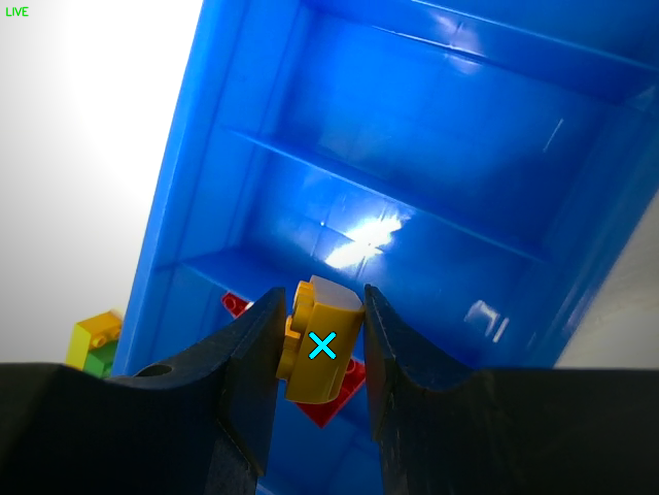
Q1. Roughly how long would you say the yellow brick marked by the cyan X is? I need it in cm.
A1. 4.1 centimetres

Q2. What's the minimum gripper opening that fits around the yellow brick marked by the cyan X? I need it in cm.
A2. 2.2 centimetres

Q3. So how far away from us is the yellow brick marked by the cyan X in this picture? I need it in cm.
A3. 12.4 centimetres

